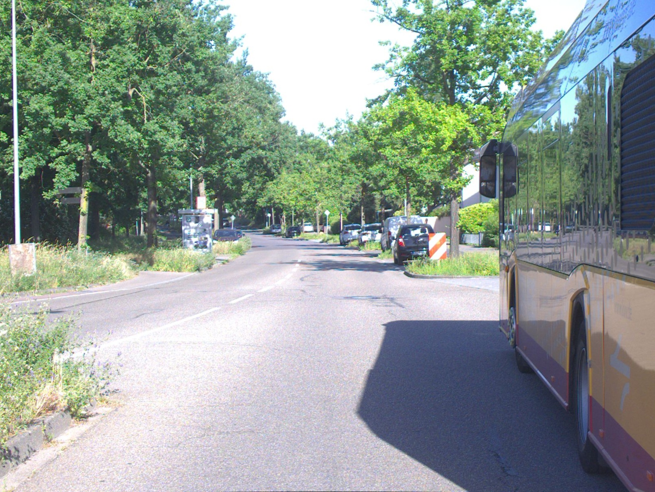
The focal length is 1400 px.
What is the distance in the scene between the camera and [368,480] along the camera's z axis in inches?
335

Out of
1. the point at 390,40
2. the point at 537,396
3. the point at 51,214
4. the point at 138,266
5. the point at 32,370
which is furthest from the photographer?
the point at 51,214

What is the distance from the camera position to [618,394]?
7281 mm

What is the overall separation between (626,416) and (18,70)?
39.3 metres

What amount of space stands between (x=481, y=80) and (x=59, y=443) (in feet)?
113

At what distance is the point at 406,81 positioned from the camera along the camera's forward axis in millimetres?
41550

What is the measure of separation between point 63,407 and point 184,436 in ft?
2.96

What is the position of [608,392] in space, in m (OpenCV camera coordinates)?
(1.56, 0.81, 7.81)

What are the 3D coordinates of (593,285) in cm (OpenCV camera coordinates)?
(157, 23, 825)

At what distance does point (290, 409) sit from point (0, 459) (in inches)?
149

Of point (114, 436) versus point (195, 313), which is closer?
point (114, 436)

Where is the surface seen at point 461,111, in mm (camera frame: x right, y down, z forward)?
(3824, -3807, 39976)

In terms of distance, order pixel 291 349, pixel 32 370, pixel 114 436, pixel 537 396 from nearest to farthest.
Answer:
1. pixel 32 370
2. pixel 114 436
3. pixel 537 396
4. pixel 291 349

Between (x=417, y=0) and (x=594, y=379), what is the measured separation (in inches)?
1329

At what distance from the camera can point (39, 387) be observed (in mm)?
9772

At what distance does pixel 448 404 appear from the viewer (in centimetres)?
1211

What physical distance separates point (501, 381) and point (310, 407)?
2617 mm

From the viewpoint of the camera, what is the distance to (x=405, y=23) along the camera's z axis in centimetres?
4258

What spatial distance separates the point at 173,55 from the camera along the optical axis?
42616 mm

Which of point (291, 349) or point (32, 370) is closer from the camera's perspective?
point (32, 370)

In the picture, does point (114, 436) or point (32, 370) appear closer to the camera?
point (32, 370)

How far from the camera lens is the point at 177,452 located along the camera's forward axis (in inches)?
380

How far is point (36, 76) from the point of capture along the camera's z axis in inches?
1734
